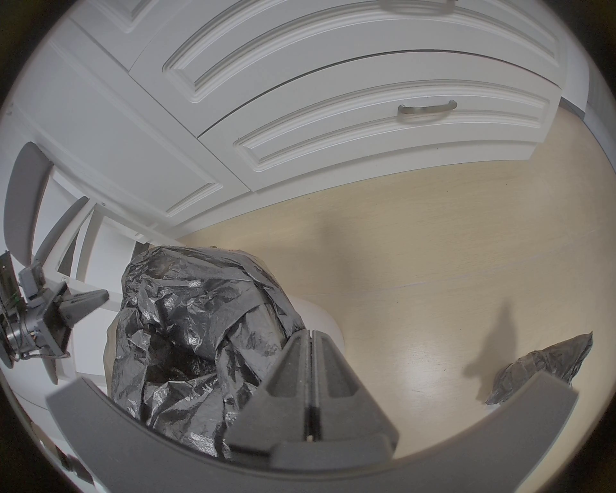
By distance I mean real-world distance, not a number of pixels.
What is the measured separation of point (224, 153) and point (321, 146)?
0.632ft

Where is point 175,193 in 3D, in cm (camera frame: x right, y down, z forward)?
(-36.2, -14.7, 36.7)

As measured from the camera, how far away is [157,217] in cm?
46.2

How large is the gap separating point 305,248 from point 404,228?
213 millimetres

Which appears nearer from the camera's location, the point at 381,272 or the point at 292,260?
the point at 381,272

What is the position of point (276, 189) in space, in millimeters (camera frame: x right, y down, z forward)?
(-78, -145, 404)

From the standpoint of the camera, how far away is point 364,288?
0.30 meters

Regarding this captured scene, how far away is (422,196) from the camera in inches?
12.20

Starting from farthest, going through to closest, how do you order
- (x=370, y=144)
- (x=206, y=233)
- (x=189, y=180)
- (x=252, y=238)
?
(x=206, y=233) > (x=252, y=238) > (x=189, y=180) > (x=370, y=144)

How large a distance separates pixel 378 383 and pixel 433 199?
37.3 cm

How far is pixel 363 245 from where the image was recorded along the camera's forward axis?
32.6cm

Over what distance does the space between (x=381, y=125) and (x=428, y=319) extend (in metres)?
0.34

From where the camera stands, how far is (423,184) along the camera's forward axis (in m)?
0.32

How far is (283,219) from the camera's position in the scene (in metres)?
0.43

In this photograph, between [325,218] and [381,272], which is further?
[325,218]

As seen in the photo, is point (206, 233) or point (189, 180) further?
point (206, 233)

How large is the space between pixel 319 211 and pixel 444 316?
33.7cm

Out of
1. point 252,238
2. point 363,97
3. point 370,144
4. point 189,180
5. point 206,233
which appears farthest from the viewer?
point 206,233

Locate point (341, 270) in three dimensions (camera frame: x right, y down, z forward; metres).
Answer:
(0.068, 0.046, 0.325)

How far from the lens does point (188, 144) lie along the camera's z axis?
24.8cm

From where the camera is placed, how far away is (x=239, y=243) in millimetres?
463

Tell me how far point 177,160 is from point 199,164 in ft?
0.17

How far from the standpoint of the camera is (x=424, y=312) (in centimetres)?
23.9
